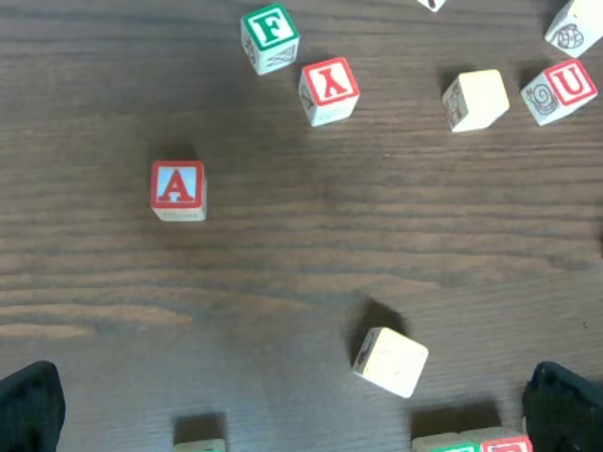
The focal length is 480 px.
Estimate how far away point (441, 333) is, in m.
0.309
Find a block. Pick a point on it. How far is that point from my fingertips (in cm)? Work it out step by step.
Where the fingertips would meet: pixel (285, 390), depth ≈ 9.5 cm
Block: pixel (584, 19), depth ≈ 34.2 cm
Forward = object depth - fingertip depth = 34.2 - 9.5 = 24.7 cm
Right of the fingertips ≈ 21.3 cm
Down from the fingertips ≈ -17.8 cm
Straight-line distance = sqrt(forward^2 + right^2 + down^2) = sqrt(24.7^2 + 21.3^2 + (-17.8)^2) = 37.2 cm
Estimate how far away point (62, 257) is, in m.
0.300
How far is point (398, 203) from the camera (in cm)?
32.8
